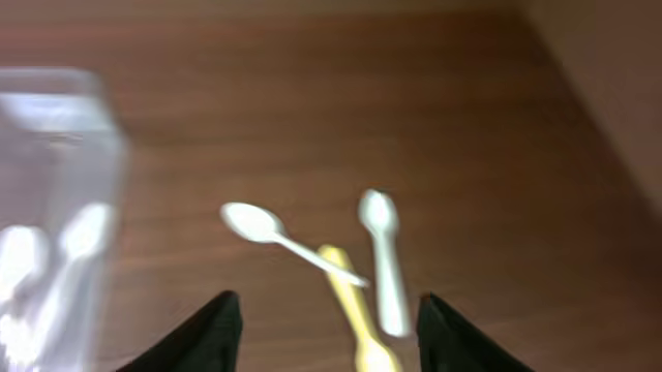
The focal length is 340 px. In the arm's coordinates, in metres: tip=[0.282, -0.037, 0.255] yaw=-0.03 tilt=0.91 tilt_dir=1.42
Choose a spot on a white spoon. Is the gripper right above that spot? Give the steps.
White spoon: at (284, 237)
Where the gripper would land: (289, 342)
Error right in the picture ~ -0.011 m
Error up in the picture ~ 0.108 m
Picture right, in the arm's axes = (cos(yaw), sin(yaw)) = (cos(-0.03), sin(-0.03)) = (1.000, -0.030)
Picture up, in the arm's axes = (-sin(yaw), cos(yaw)) = (0.030, 1.000)
Move = error right * picture right + error up * picture up = -0.011 * (1.000, -0.030) + 0.108 * (0.030, 1.000) = (-0.008, 0.108) m
Goal = tip + move = (0.282, -0.037) + (-0.008, 0.108) = (0.274, 0.071) m
Distance to move = sqrt((-0.008)**2 + 0.108**2) = 0.108 m
Lined up (within 0.02 m)? 0.108 >= 0.02, so no
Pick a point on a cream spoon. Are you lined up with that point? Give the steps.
Cream spoon: at (355, 309)
Where the gripper would land: (289, 342)
Error right in the picture ~ 0.067 m
Error up in the picture ~ 0.032 m
Picture right, in the arm's axes = (cos(yaw), sin(yaw)) = (cos(-0.03), sin(-0.03)) = (1.000, -0.030)
Picture up, in the arm's axes = (-sin(yaw), cos(yaw)) = (0.030, 1.000)
Move = error right * picture right + error up * picture up = 0.067 * (1.000, -0.030) + 0.032 * (0.030, 1.000) = (0.068, 0.030) m
Goal = tip + move = (0.282, -0.037) + (0.068, 0.030) = (0.350, -0.007) m
Distance to move = sqrt(0.068**2 + 0.030**2) = 0.074 m
Lined up (within 0.02 m)? 0.074 >= 0.02, so no
